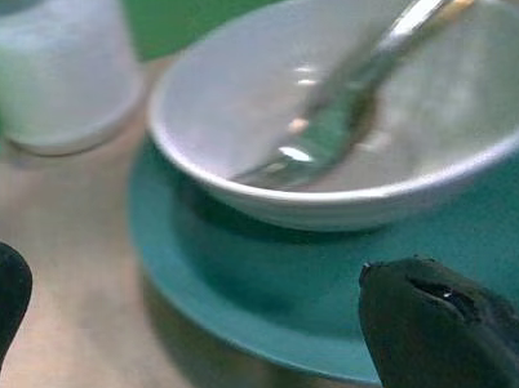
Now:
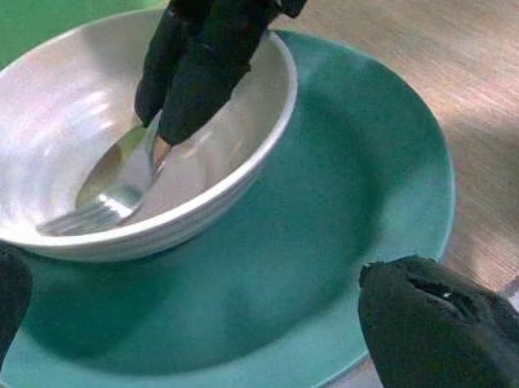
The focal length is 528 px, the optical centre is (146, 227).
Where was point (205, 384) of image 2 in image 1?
hidden
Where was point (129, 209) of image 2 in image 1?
[314, 174]
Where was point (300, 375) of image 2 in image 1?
hidden
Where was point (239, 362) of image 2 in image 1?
hidden
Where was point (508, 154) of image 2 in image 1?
out of view
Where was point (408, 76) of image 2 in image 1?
out of view
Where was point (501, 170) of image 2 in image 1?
out of view
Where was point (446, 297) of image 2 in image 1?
on the gripper
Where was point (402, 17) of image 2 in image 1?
out of view
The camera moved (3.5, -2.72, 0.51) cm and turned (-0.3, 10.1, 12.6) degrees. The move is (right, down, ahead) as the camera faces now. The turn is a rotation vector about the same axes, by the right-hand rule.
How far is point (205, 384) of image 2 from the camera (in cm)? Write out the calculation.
Match in image 1: hidden, so can't triangulate
Estimated depth ≈ 18.5 cm
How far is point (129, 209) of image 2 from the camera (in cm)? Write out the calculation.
Match in image 1: (314, 174)
Lens distortion: small
Corrected for the turn = (314, 174) rotated by (0.3, -10.1, -12.6) degrees = (202, 149)
Parallax in x = 202 − 129 = 73 px
Pixels from centre = 202 − 146 = 56 px
Depth = (focal length × move right − pixels from centre × move ahead) ÷ parallax = (528 × 3.5 − 56 × 0.51) ÷ 73 = (1848 − 28.56) ÷ 73 = 1819.44 ÷ 73 = 24.9 cm
